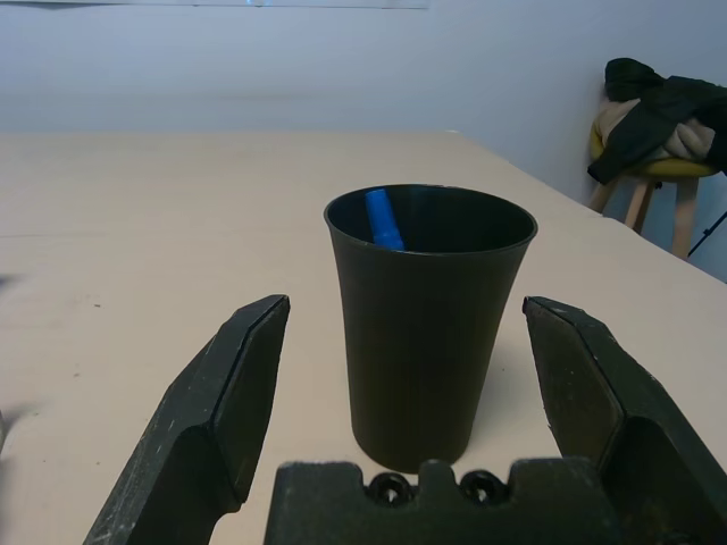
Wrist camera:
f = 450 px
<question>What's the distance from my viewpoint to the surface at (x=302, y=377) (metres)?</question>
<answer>About 0.264 m.</answer>
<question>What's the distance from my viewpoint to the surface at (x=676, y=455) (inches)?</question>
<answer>2.7 in from the camera.</answer>
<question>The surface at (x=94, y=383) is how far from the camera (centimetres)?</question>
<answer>Somewhere near 25.6 cm.</answer>
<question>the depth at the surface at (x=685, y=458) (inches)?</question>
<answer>Roughly 2.7 in from the viewpoint.</answer>
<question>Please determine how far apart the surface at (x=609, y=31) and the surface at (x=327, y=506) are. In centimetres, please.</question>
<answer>169.2 cm or so.</answer>
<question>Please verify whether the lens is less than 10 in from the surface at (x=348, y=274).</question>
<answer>yes</answer>
